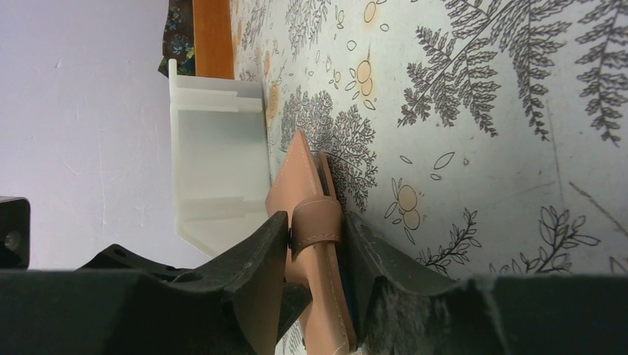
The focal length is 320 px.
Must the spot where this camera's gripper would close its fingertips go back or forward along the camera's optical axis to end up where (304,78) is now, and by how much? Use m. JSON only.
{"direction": "forward", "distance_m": 0.052}

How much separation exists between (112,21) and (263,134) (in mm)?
551

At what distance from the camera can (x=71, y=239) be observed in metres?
0.582

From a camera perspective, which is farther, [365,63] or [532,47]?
[365,63]

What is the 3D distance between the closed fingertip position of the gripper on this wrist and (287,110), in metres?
0.111

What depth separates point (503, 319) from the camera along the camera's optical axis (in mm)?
31

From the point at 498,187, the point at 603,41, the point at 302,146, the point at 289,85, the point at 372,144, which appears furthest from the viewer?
the point at 289,85

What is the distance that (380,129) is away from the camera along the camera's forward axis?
0.426 feet

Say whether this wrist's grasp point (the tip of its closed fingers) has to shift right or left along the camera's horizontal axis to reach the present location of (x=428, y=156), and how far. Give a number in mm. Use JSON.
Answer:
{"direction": "right", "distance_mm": 38}

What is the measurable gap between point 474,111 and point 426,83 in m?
0.022

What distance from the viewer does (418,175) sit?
0.363 feet

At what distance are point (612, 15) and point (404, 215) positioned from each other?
77 mm

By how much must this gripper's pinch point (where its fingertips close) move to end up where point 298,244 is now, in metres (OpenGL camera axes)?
(-0.007, -0.009, 0.010)

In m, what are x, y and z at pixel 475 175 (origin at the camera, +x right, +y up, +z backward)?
(0.044, 0.002, -0.090)

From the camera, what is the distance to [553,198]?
71 mm

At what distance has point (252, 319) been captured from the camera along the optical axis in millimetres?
79

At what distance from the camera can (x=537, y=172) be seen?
74mm

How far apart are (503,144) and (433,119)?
0.086 ft

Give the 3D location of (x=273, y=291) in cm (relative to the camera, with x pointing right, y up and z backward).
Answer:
(-1.5, -3.9, -11.2)

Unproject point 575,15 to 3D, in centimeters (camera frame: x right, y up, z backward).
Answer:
(5.4, 3.4, -6.6)

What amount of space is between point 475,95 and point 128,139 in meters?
0.680

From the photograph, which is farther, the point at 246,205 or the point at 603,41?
the point at 246,205

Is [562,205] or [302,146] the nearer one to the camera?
[562,205]

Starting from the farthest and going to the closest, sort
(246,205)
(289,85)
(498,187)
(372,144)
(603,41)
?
(246,205) > (289,85) > (372,144) > (498,187) > (603,41)

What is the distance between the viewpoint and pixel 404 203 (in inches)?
4.65

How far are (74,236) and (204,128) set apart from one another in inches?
19.86

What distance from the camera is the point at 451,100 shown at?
0.096m
